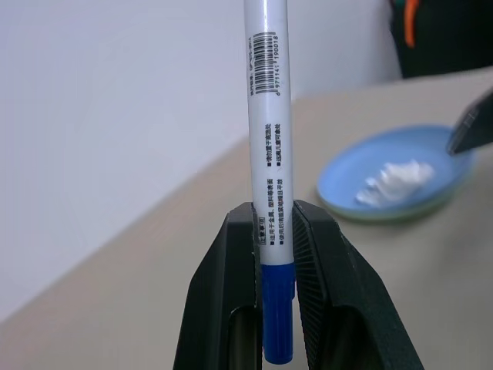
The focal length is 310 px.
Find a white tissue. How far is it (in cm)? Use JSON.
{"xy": [397, 181], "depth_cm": 34.5}
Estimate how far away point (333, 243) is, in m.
0.070
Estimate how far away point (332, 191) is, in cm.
38.4
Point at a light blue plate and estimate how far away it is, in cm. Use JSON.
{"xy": [451, 173], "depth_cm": 32.4}
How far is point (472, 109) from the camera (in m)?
0.159
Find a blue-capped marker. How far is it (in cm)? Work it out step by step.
Location: (266, 15)
Endpoints: (252, 182), (292, 181)
Apparent span = √((292 − 252)² + (182 − 181)²) = 40 px
True span ≈ 1.2 cm
Distance from the camera = focal length × true span / apparent span = 310 × 1.2 / 40 = 9.3 cm
